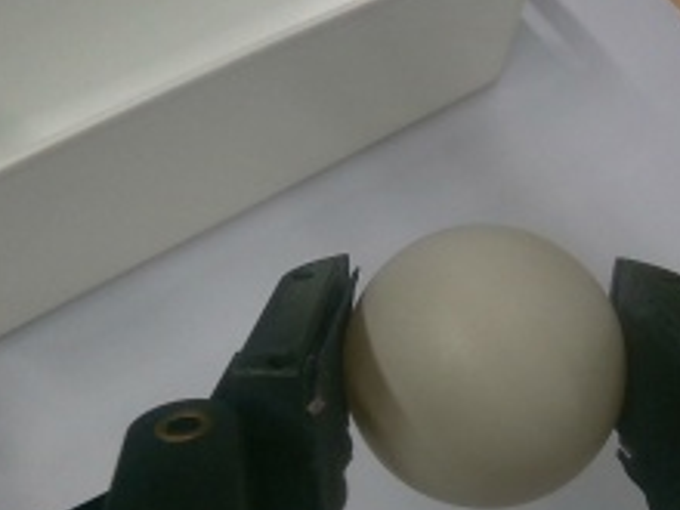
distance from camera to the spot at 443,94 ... 291 mm
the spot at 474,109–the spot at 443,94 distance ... 25 mm
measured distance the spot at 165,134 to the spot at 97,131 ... 23 mm
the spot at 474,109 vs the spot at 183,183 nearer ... the spot at 183,183
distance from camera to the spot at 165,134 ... 219 mm
